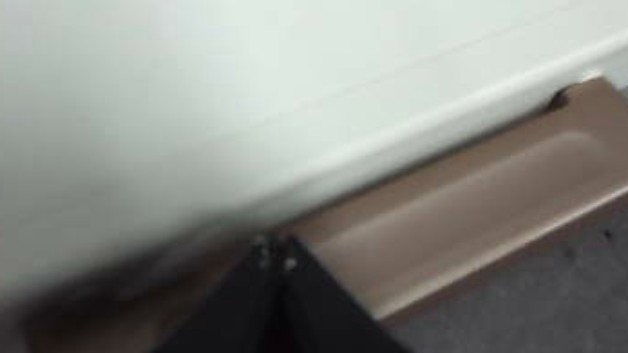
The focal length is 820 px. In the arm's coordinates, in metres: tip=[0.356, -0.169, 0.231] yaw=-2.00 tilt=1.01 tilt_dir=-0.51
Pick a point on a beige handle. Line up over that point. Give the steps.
Beige handle: at (482, 209)
Going straight down, the gripper lands at: (274, 325)
Error right in the image ≈ 0.043 m
Error up in the image ≈ 0.029 m
Image right, in the arm's axes = (cos(yaw), sin(yaw)) = (cos(-2.00), sin(-2.00)) = (-0.416, -0.909)
Image up, in the arm's axes = (-sin(yaw), cos(yaw)) = (0.909, -0.416)
Move = error right × image right + error up × image up = 0.043 × (-0.416, -0.909) + 0.029 × (0.909, -0.416) = (0.008, -0.051) m
Target = tip + move = (0.356, -0.169) + (0.008, -0.051) = (0.364, -0.220) m
Distance to move = √(0.008² + (-0.051)²) = 0.052 m
Already lined up (within 0.02 m)? 0.052 ≥ 0.02, so no
